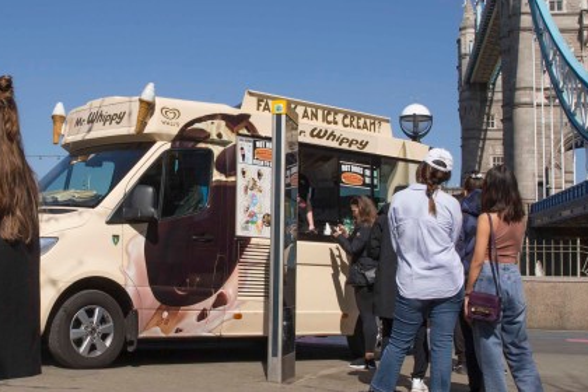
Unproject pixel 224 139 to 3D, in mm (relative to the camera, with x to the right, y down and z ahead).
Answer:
(-665, -542, 9561)

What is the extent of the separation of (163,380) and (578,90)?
2378 inches

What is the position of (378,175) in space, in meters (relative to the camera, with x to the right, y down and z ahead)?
(0.91, -0.22, 11.12)

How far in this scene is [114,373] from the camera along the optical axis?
852 cm

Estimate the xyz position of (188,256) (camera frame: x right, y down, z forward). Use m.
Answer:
(-0.97, 0.56, 9.14)

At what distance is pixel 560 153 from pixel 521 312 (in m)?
72.5

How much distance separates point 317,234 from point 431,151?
3517 millimetres

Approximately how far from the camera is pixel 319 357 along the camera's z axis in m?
11.2

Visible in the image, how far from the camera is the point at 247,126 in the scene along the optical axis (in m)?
9.68

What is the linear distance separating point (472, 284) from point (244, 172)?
8.94 ft

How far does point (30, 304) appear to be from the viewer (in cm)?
390

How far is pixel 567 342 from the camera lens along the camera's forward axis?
589 inches

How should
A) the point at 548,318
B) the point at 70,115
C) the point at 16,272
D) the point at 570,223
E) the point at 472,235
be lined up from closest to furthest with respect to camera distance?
1. the point at 16,272
2. the point at 472,235
3. the point at 70,115
4. the point at 548,318
5. the point at 570,223

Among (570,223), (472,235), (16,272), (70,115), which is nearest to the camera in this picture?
(16,272)

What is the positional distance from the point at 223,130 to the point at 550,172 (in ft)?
213

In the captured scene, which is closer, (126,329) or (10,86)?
(10,86)

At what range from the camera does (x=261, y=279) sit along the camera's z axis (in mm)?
9720

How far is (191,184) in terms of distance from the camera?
30.3 feet

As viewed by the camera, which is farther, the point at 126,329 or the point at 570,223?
the point at 570,223

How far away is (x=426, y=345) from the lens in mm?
8618

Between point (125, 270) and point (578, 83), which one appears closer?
point (125, 270)

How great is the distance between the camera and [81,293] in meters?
8.51

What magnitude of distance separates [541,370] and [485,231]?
13.1ft
